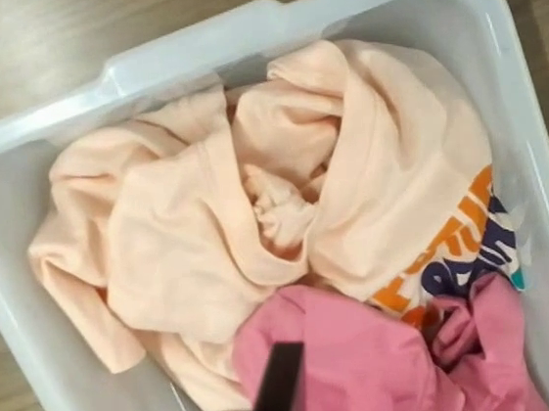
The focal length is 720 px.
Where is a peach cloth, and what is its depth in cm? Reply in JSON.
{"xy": [290, 180], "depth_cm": 35.8}
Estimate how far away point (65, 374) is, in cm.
35.4
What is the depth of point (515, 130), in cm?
33.7
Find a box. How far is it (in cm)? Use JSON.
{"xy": [425, 4], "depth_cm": 33.3}
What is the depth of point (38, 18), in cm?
38.8
